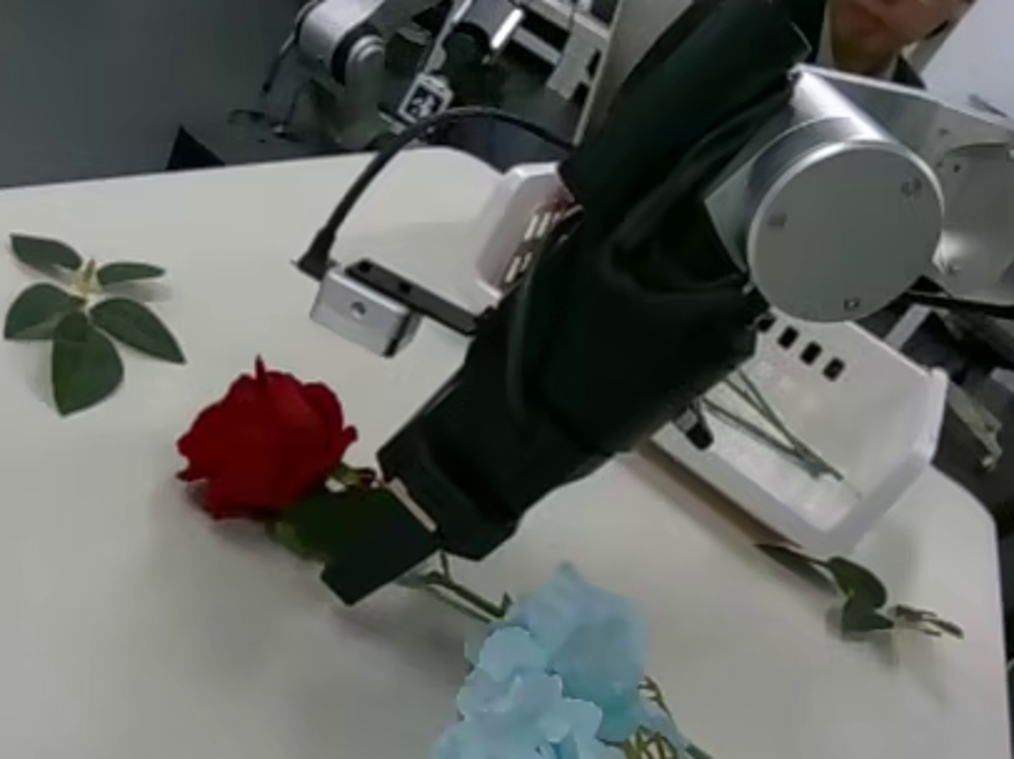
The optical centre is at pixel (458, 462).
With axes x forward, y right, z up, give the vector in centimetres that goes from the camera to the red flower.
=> (44.0, -8.6, 0.9)
